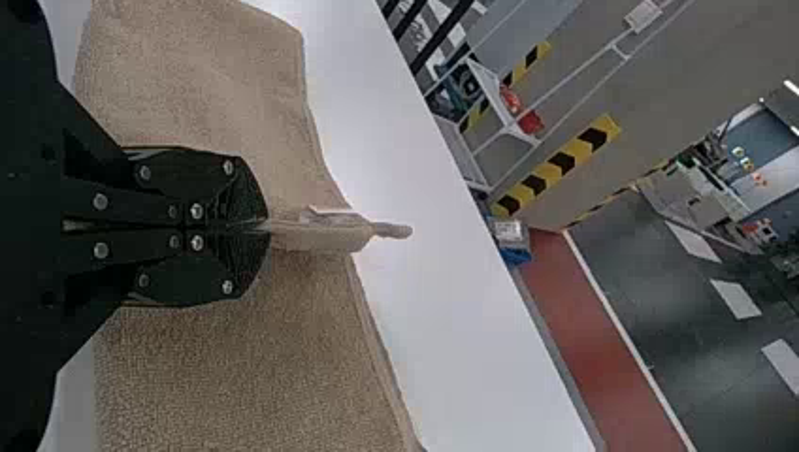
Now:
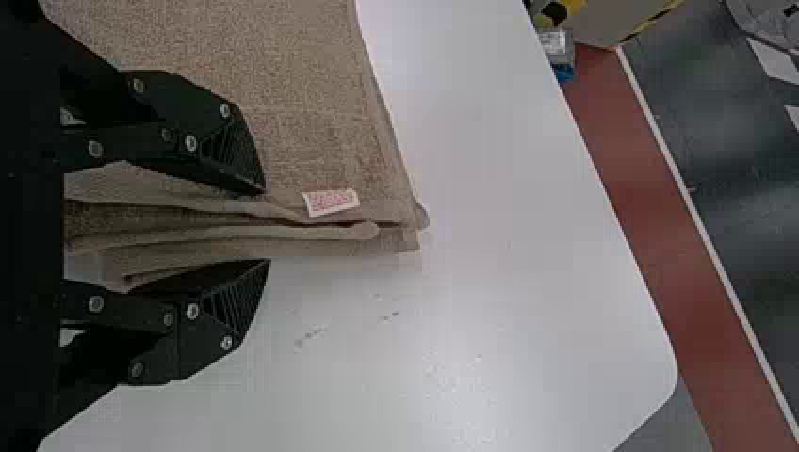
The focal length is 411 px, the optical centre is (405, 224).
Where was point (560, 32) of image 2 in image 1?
[516, 222]
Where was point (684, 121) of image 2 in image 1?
[631, 297]
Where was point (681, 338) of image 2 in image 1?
out of view
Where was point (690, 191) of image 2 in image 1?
[649, 366]
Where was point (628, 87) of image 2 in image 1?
[578, 266]
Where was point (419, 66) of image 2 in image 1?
[426, 378]
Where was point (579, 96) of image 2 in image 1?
[536, 276]
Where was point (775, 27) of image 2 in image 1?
[684, 213]
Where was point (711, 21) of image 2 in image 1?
[636, 210]
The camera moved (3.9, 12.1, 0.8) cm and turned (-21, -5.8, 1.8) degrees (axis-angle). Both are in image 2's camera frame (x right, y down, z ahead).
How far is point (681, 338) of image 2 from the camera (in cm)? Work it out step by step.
Match in image 1: out of view, so can't triangulate
Depth by eye ~ 195.3 cm
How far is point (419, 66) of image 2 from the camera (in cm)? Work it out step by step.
Match in image 1: (426, 378)
Lens distortion: small
With the camera's turn undone = (426, 378) rotated by (21, 5.8, -1.8) degrees = (468, 220)
Disparity in y = 220 - 66 = 154 px
Pixels from centre = 220 - 224 = -4 px
Depth = (focal length * move down - pixels from centre * move ahead) / disparity = (411 * 12.1 - (-4) * 0.8) / 154 = (4973.1 - (-3.2)) / 154 = 4976.3 / 154 = 32.3 cm
